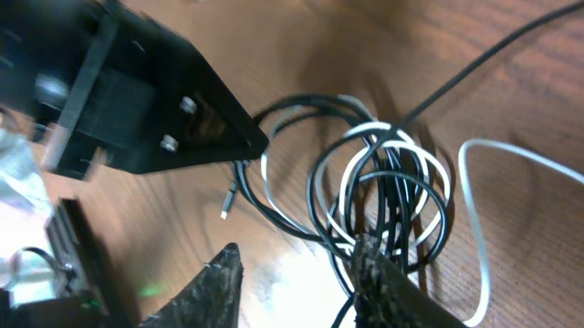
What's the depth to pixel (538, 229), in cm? Around 16.1 centimetres.
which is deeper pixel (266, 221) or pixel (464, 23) Pixel (266, 221).
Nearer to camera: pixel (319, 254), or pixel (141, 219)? Pixel (319, 254).
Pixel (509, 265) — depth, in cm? Around 16.5 centimetres.
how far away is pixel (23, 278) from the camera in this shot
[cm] Around 36.3 centimetres.
